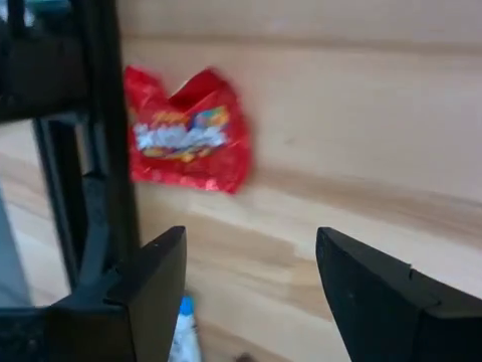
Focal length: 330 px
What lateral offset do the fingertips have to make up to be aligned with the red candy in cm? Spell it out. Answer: three centimetres left
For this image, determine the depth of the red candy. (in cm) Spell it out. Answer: seventeen centimetres
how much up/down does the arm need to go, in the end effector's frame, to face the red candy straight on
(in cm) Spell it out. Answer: two centimetres up
